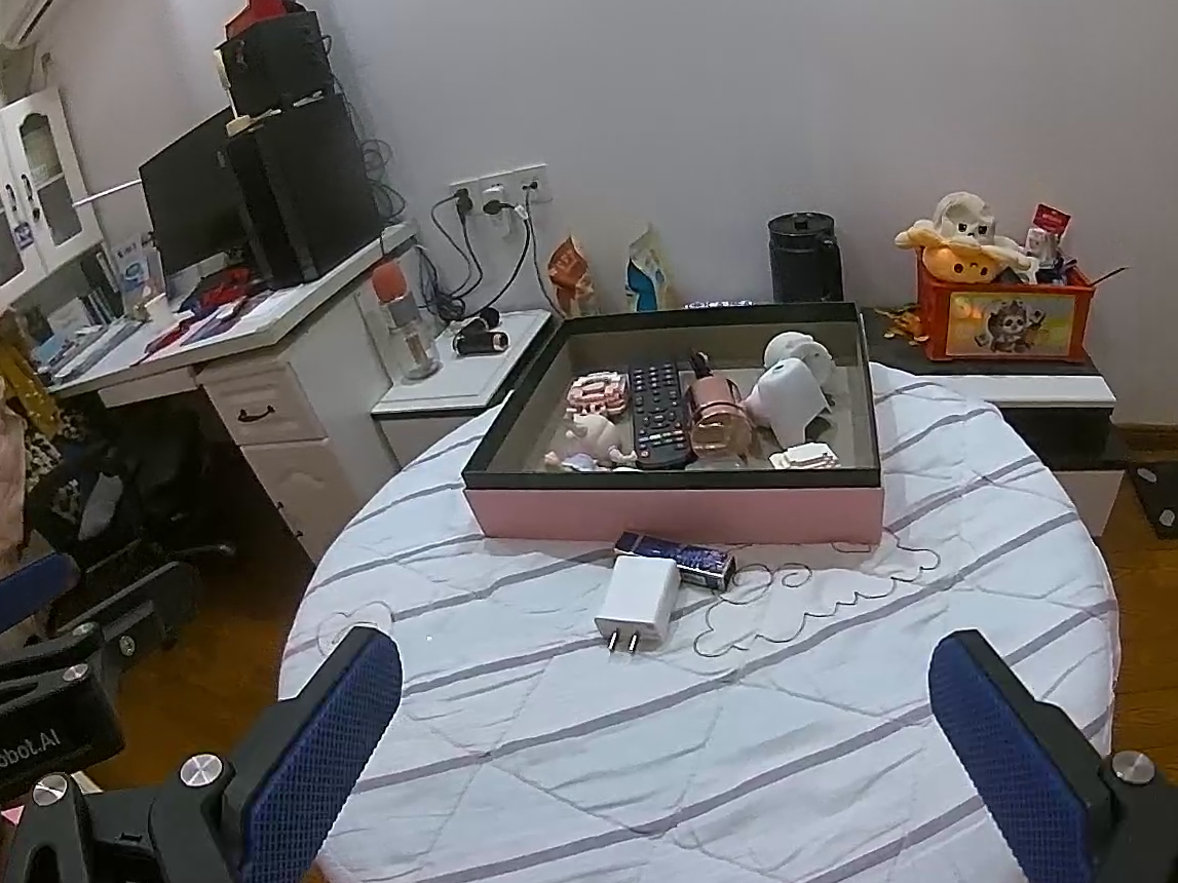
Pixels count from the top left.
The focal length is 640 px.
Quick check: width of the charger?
About 1.6 in
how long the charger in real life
About 2.3 in
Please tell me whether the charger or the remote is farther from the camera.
The remote
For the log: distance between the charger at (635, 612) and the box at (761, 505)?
About 4.0 in
